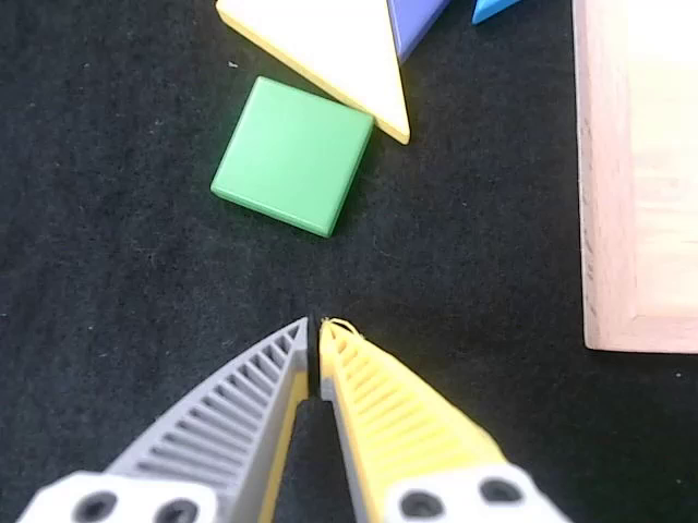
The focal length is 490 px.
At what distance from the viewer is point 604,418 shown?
0.134 metres

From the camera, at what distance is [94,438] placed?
13.9 centimetres

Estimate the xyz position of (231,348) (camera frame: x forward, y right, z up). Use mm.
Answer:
(140, -30, -26)

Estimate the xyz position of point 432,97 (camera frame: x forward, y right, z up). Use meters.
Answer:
(0.146, 0.028, 0.046)

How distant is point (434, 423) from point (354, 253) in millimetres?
62

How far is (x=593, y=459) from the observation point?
133 millimetres

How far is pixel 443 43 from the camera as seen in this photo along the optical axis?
0.147m

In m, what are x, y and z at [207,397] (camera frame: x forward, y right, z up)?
(0.098, -0.025, -0.028)

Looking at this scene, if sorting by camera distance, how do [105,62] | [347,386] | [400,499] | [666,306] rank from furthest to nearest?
[105,62] → [666,306] → [347,386] → [400,499]

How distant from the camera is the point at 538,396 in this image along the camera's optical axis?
5.33 inches

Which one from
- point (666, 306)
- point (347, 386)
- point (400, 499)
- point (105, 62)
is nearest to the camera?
point (400, 499)

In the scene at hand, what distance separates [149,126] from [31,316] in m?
0.065

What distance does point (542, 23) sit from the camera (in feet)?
0.480

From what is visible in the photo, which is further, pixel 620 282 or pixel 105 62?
pixel 105 62

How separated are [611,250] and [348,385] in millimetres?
82

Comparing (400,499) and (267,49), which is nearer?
(400,499)

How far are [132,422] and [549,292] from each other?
4.77 inches

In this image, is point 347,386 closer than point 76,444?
Yes

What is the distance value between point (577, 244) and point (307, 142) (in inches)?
3.15

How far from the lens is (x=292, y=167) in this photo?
13.6 cm

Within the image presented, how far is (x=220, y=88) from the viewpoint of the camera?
0.149 metres

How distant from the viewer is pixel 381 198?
14.3 centimetres

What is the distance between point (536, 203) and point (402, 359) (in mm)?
58
